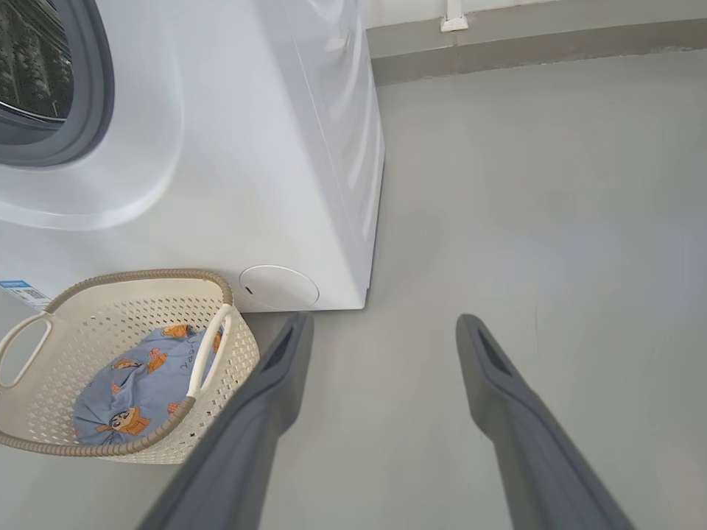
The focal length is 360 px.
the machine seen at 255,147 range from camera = 32.5 centimeters.
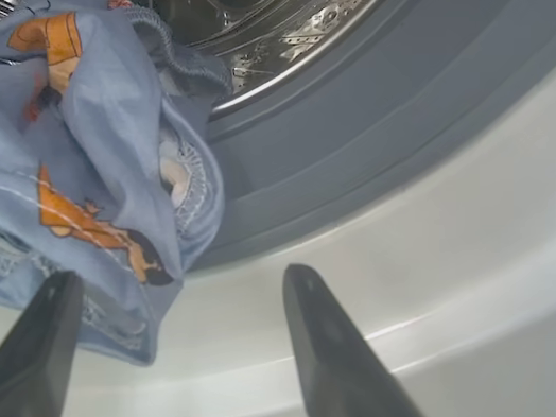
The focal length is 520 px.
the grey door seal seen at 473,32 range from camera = 15.2 centimeters.
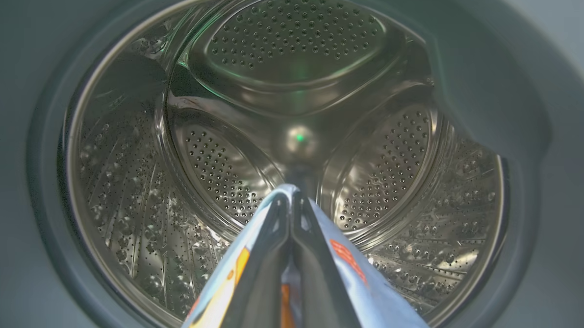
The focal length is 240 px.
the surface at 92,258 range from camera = 20.1 centimeters.
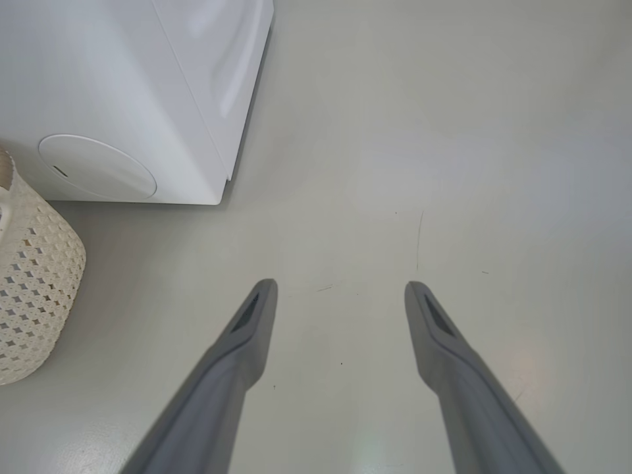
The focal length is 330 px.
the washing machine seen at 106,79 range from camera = 23.3 centimeters.
